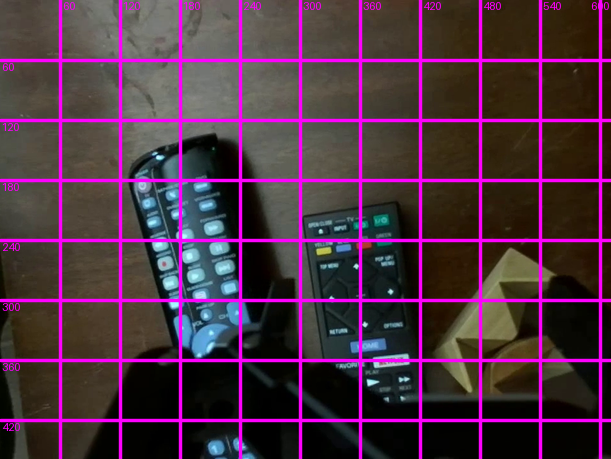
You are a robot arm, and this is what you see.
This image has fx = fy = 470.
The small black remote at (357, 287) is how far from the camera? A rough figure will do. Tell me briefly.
Estimated at 21 cm.

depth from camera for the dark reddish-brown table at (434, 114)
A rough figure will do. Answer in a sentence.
The camera is 22 cm from the dark reddish-brown table at (434, 114).

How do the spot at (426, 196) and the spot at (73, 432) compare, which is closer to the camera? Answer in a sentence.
It looks like the spot at (426, 196) is nearer.

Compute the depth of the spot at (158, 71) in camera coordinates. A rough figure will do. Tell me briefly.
Around 25 cm.

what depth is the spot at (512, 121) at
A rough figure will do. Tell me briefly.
Roughly 21 cm.

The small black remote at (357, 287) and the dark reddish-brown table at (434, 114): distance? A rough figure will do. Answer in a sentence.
The distance is about 9 cm.

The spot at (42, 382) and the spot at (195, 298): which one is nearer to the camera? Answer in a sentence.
Pretty sure it's the spot at (195, 298).

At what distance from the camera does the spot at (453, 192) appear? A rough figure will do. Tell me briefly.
About 22 cm.

